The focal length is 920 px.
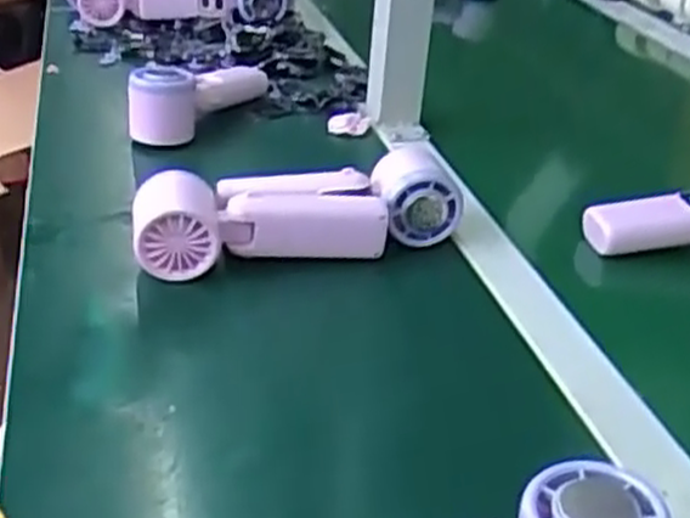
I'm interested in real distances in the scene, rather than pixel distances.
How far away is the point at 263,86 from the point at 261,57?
75 mm

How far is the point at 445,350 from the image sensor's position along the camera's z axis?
0.592 meters

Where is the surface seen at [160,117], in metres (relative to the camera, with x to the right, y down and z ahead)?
(-0.162, -0.124, 0.801)

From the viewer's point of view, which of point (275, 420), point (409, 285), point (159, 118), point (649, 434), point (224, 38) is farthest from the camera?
point (224, 38)

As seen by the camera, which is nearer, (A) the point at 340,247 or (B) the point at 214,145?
(A) the point at 340,247

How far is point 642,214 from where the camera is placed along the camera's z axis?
2.159 ft

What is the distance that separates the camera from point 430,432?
1.905 ft

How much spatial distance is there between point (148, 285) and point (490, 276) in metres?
0.229

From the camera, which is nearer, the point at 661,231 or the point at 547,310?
the point at 547,310

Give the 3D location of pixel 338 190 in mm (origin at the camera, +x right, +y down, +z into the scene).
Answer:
(-5, -47, 634)

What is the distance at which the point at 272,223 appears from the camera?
1.985ft

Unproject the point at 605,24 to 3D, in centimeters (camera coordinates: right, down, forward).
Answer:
(36.4, -32.8, 131.0)

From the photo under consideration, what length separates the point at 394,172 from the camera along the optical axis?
25.14 inches

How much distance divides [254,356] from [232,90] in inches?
14.22

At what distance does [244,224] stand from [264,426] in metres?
0.132

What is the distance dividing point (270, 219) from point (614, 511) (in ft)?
1.033

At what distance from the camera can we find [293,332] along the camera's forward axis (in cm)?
59.6

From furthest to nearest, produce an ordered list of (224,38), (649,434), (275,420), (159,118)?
(224,38)
(159,118)
(275,420)
(649,434)

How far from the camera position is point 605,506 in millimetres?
358

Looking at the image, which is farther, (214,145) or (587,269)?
(214,145)

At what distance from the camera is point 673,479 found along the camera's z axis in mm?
452

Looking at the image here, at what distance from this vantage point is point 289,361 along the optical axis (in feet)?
1.920

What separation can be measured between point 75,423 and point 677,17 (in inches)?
38.48
